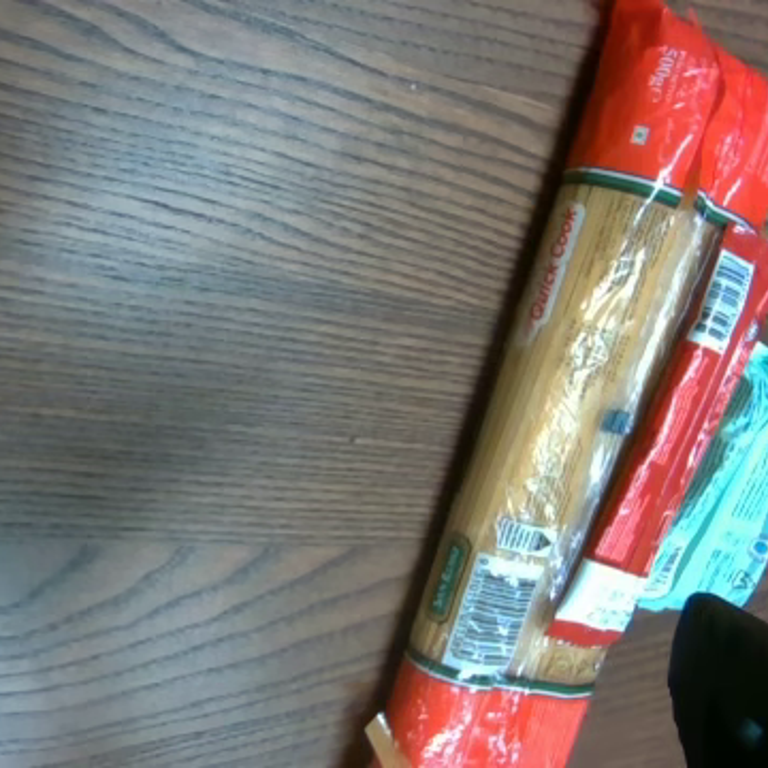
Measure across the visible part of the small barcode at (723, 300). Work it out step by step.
True size ≈ 3.2 cm
Edges: (707, 346), (740, 258)
Size in the image = √((740 − 707)² + (346 − 258)²) = 94 px
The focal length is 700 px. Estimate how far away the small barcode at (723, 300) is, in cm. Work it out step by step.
Depth = focal length × true size / size in the image = 700 × 3.2 / 94 = 23.8 cm
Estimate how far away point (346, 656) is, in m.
0.263
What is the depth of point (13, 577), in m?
0.210
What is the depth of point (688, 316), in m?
0.237
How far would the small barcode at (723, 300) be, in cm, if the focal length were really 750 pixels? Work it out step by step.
Depth = focal length × true size / size in the image = 750 × 3.2 / 94 = 25.5 cm
